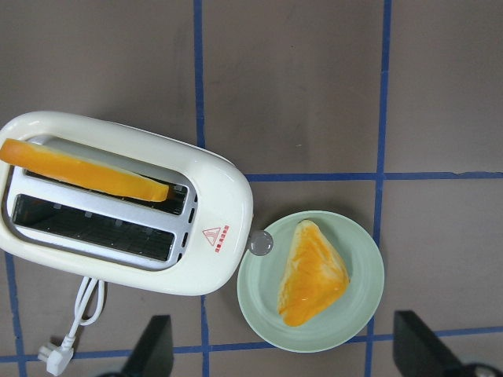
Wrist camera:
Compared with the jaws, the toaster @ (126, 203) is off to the left.
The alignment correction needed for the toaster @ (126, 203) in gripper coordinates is 0.12 metres left and 0.03 metres up.
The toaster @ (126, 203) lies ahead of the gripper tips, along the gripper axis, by 0.15 metres.
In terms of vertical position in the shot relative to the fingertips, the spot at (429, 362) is further down.
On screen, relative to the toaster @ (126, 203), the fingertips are lower.
